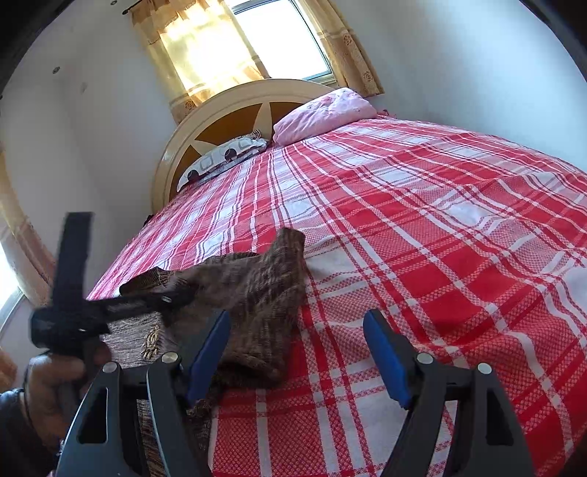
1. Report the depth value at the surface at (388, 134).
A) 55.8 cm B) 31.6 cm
A) 55.8 cm
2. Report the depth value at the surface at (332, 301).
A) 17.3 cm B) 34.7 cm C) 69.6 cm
A) 17.3 cm
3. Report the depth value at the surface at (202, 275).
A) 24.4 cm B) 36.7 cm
A) 24.4 cm
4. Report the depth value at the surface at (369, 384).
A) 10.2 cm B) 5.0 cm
A) 10.2 cm
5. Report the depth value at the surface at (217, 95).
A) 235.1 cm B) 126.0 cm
B) 126.0 cm
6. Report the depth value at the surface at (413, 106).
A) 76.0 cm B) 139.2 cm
B) 139.2 cm
